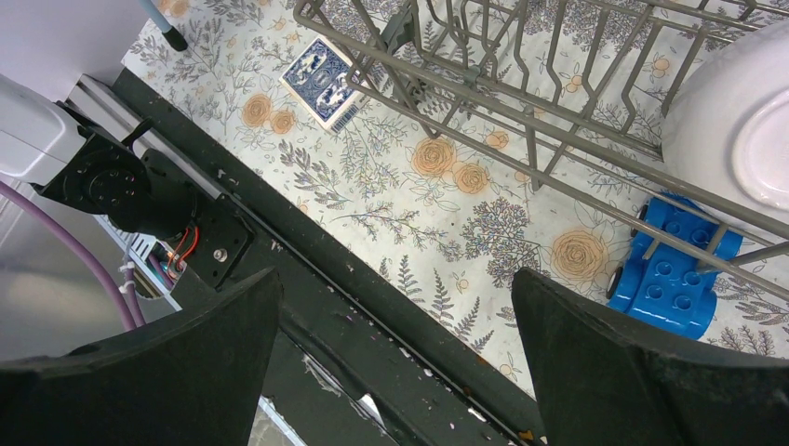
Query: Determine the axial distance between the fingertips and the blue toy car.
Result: 0.046 m
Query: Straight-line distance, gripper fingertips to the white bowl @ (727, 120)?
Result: 0.177 m
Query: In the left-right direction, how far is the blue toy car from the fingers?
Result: Right 0.165 m
